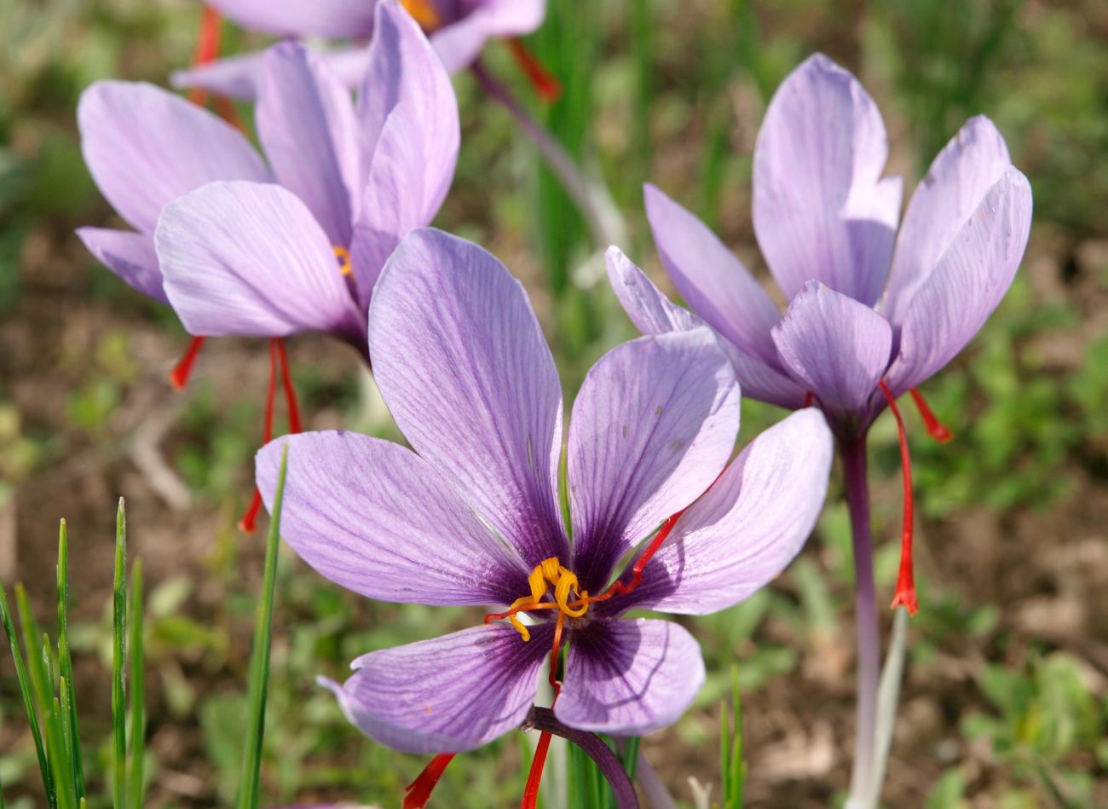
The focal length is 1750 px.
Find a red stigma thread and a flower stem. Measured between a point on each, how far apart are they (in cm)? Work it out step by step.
Red stigma thread: pixel (908, 517), depth ≈ 19.0 cm
Flower stem: pixel (863, 620), depth ≈ 20.1 cm
Gap across the image ≈ 1.3 cm
Depth gap = 20.1 − 19.0 = 1.1 cm
Total distance = √(gap across the image² + depth gap²) = √(1.3² + 1.1²) = 1.7 cm
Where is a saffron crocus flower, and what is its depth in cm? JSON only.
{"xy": [846, 288], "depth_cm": 20.4}
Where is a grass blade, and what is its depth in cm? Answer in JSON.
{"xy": [262, 657], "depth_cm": 16.6}
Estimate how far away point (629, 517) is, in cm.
18.1
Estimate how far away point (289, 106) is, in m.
0.208
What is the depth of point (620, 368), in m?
0.170
